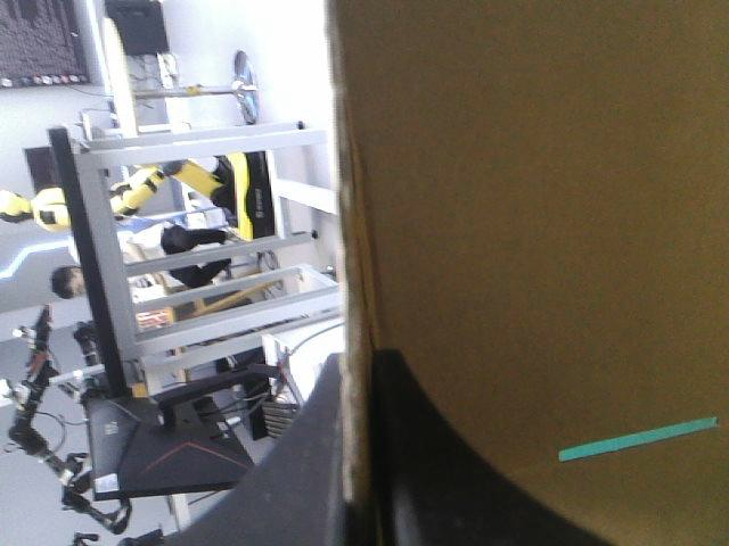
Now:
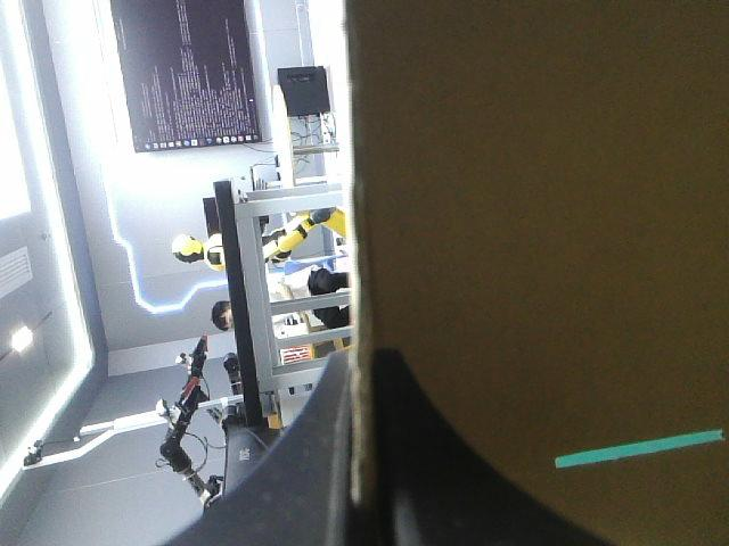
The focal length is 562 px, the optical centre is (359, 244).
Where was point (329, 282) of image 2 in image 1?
[186, 240]
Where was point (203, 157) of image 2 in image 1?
[19, 100]
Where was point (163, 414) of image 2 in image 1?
[8, 395]
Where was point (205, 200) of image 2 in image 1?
[29, 151]
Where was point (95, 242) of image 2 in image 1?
out of view
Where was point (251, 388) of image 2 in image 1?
[112, 358]
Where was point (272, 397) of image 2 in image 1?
[136, 365]
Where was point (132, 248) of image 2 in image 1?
out of view
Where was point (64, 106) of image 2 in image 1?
out of view
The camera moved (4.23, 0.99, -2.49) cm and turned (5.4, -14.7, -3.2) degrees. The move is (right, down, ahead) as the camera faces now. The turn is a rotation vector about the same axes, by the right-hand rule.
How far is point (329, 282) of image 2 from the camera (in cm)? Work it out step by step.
In image 1: (186, 240)
Lens distortion: small
Corrected for the turn = (186, 240) rotated by (-5.4, 14.7, 3.2) degrees = (334, 287)
Shift in x = 334 - 329 = 5 px, too small to triangulate
Depth by eye: about 387.4 cm
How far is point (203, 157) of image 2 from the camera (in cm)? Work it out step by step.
In image 1: (19, 100)
Lens distortion: small
Corrected for the turn = (19, 100) rotated by (-5.4, 14.7, 3.2) degrees = (203, 155)
Shift in y = 155 - 157 = -2 px, too small to triangulate
Depth by eye: about 524.1 cm
